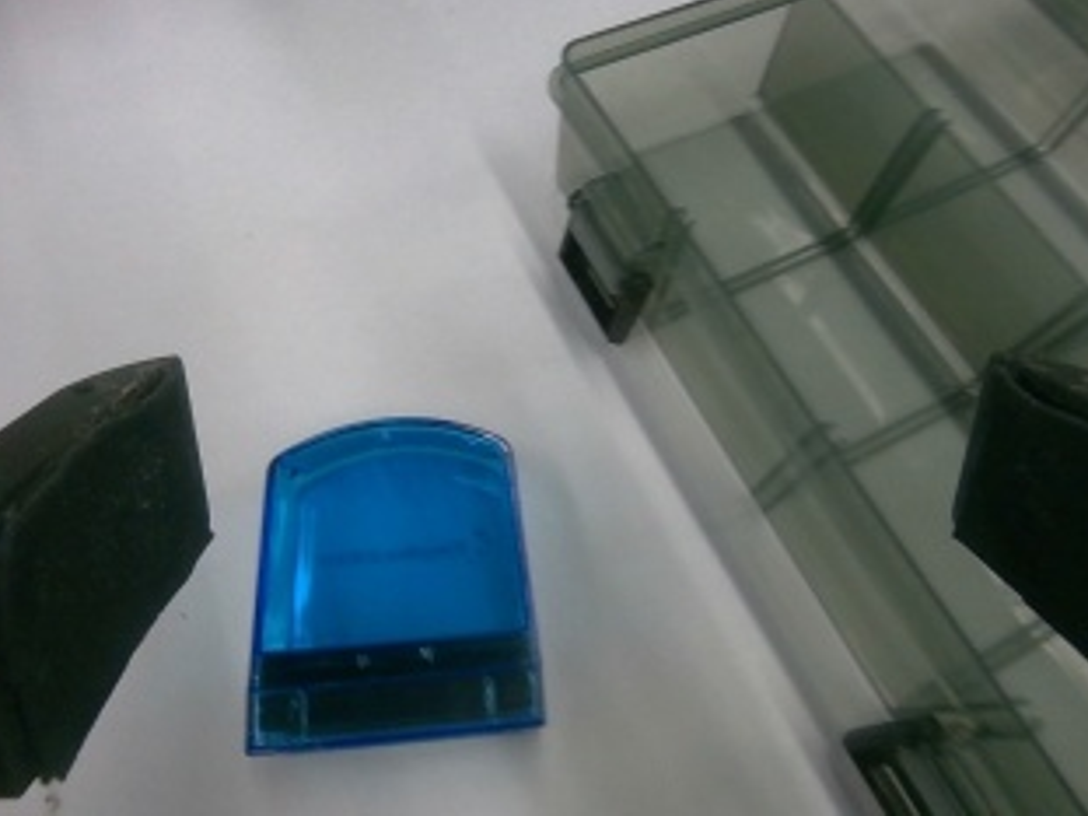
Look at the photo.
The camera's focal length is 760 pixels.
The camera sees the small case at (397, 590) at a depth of 135 millimetres.
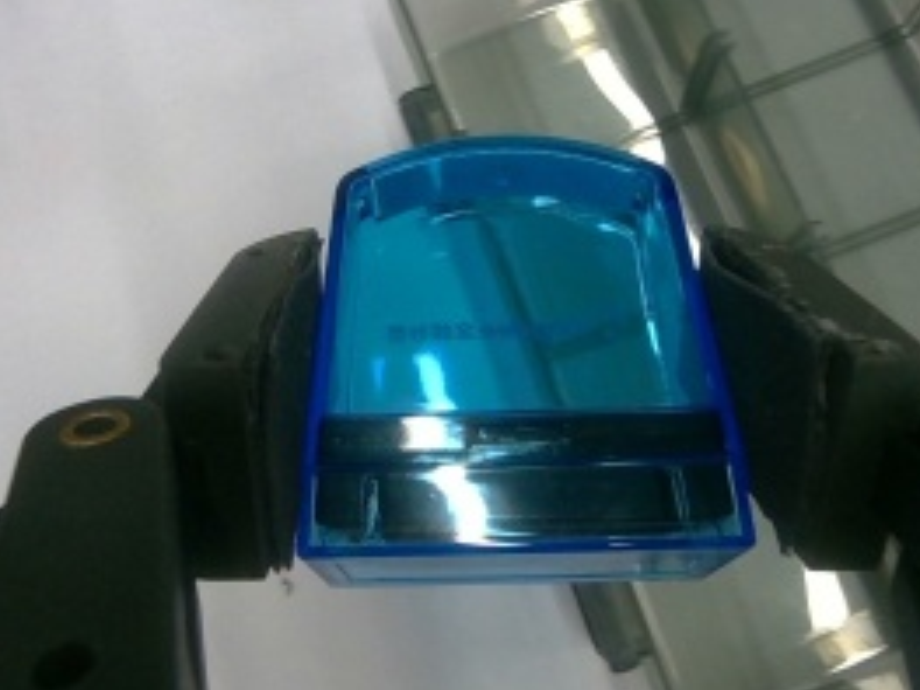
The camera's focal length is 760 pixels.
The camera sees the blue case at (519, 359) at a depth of 89 millimetres.
